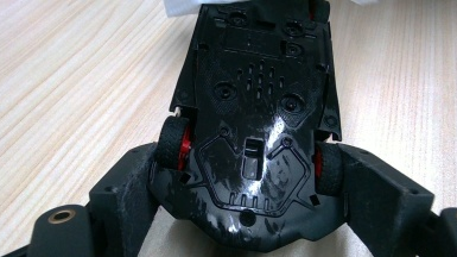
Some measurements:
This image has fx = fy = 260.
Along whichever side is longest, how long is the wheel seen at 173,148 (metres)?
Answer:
~0.017 meters.
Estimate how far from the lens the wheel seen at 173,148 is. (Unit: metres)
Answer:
~0.084 meters.
